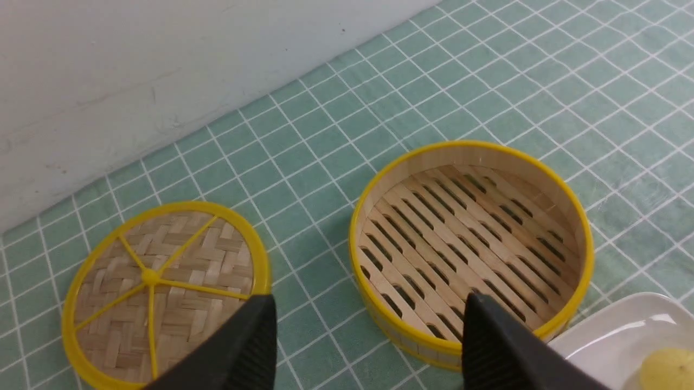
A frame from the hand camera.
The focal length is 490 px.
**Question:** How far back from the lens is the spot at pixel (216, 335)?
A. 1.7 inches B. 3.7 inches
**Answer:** B

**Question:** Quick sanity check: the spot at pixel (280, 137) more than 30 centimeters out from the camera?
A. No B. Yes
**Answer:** B

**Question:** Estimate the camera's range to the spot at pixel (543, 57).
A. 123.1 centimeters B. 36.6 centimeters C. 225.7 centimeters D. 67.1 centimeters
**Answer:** D

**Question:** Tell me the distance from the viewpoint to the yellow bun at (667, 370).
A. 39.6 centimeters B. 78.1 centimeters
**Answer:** A

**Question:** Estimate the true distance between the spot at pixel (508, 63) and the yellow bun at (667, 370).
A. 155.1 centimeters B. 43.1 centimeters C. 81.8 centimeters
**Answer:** B

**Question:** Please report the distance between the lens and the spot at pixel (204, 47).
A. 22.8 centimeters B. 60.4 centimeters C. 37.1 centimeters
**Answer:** B

